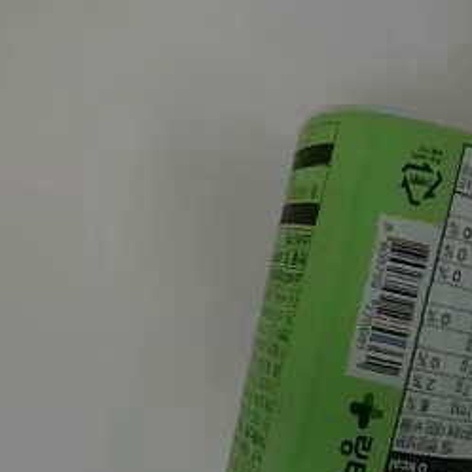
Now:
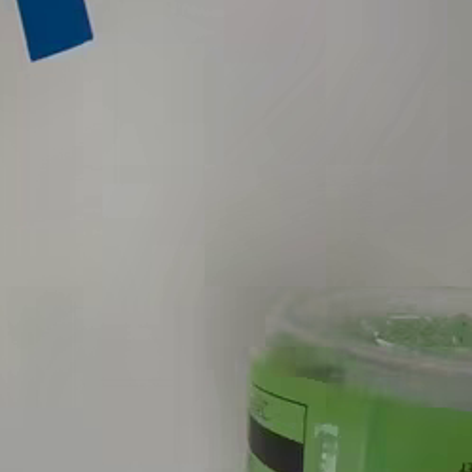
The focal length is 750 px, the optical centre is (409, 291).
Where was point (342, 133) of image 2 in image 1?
out of view
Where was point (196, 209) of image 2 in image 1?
[215, 44]
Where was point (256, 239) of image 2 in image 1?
[262, 69]
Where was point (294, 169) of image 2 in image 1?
[297, 13]
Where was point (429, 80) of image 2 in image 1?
out of view
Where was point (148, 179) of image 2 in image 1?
[178, 18]
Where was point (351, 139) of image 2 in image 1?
out of view
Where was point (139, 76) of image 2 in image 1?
out of view
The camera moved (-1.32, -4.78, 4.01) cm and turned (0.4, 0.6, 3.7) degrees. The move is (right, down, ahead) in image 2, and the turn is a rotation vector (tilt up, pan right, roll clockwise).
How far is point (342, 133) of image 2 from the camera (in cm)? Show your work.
Same point in image 1: out of view, so can't triangulate
Depth by eye ≈ 17.3 cm
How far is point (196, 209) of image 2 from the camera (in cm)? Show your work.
Same point in image 1: (215, 44)
Lens distortion: small
With the camera's turn undone = (215, 44) rotated by (-0.4, -0.6, -3.7) degrees = (192, 62)
Shift in y = 62 - 209 = -147 px
Pixels from centre = 62 - 291 = -229 px
Depth = (focal length * move down - pixels from centre * move ahead) / shift = (750 * (-4.78) - (-229) * 4.01) / (-147) = (-3585 - (-918.29)) / (-147) = -2666.71 / (-147) = 18.1 cm
